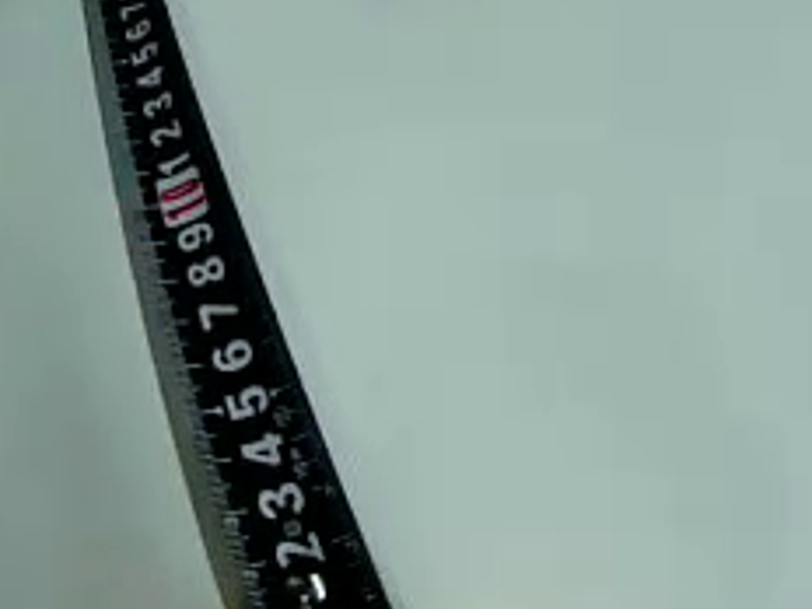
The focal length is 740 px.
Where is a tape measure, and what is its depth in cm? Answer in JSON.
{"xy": [288, 558], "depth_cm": 12.6}
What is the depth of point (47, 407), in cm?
14.6
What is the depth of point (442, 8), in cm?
21.2
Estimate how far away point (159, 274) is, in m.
0.156
